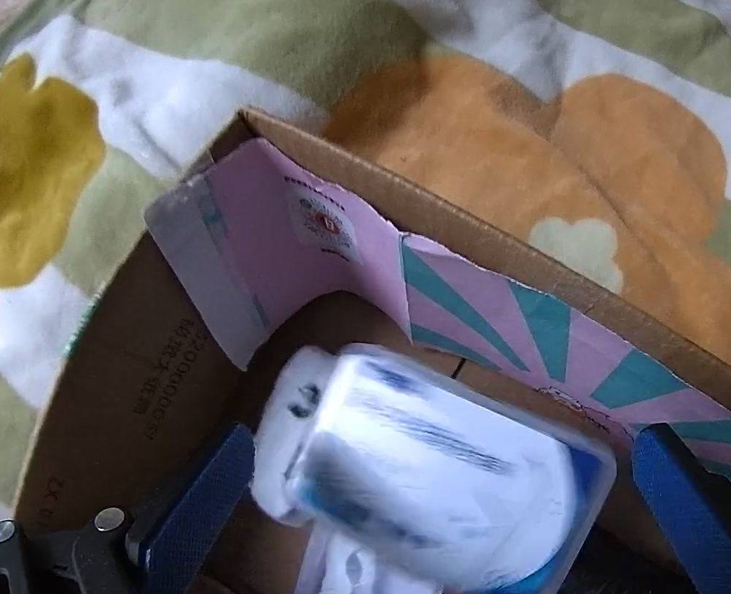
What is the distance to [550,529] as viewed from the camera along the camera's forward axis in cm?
11.9

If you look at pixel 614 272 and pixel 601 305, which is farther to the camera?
pixel 614 272

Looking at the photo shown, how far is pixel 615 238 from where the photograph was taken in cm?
18.7

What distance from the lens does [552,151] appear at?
0.668 feet

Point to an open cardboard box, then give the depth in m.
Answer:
(123, 362), 0.134 m

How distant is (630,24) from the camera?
21.6cm

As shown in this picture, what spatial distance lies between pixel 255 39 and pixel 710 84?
0.886 ft

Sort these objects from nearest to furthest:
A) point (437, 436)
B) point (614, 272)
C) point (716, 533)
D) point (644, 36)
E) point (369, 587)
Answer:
point (716, 533), point (437, 436), point (369, 587), point (614, 272), point (644, 36)

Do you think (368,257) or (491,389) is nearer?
(368,257)

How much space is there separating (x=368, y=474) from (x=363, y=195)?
0.09 meters

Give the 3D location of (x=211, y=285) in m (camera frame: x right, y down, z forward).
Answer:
(-0.054, -0.004, 0.150)

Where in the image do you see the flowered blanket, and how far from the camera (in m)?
[372, 3], 0.197 m

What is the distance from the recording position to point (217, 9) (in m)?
0.21

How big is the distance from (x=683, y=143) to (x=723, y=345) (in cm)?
12.1

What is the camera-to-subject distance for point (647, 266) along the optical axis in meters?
0.18

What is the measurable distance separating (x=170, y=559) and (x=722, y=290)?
0.24 metres

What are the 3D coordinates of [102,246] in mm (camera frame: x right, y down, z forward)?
(-128, -24, 190)

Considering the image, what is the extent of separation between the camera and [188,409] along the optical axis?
169 mm

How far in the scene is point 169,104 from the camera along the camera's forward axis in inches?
7.91

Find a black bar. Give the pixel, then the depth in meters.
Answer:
(621, 589), 0.131 meters
